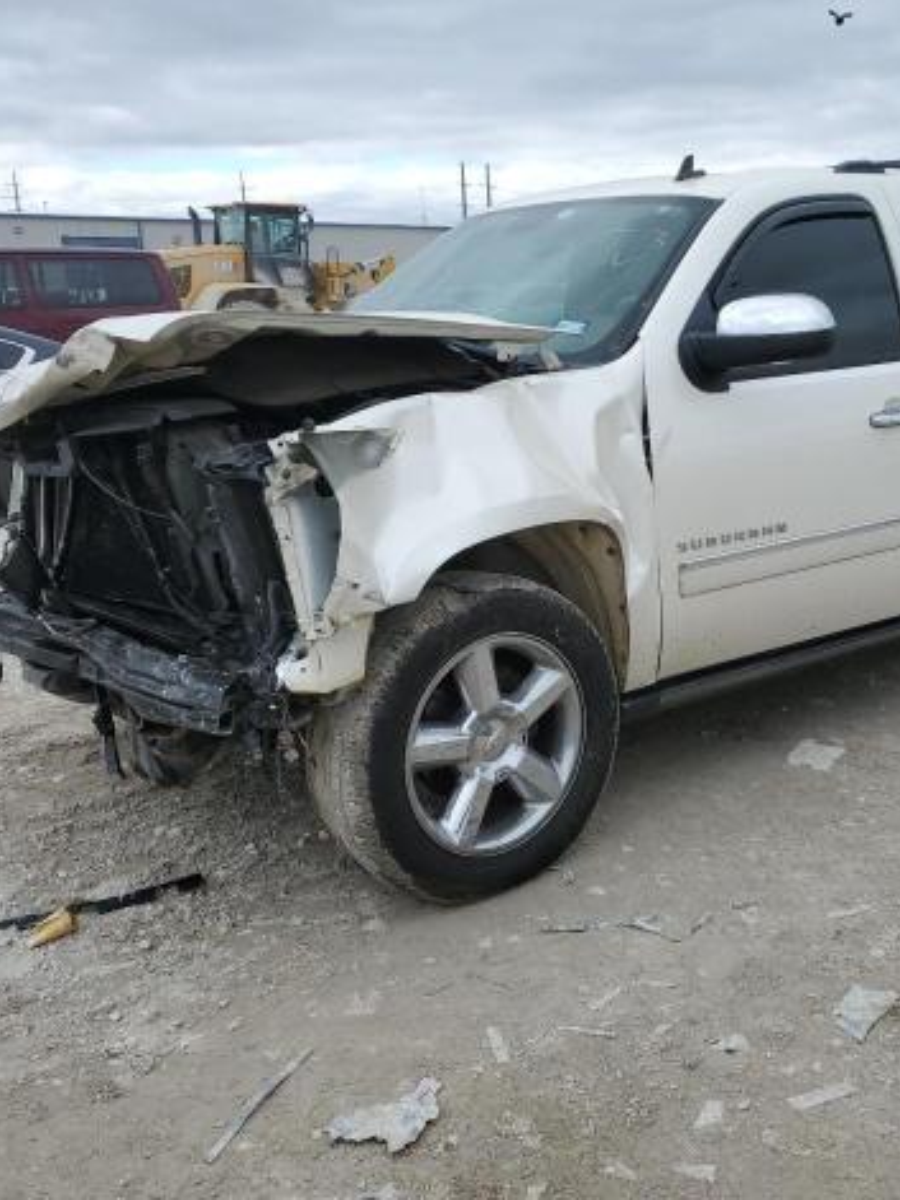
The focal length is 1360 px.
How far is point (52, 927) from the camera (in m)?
3.39
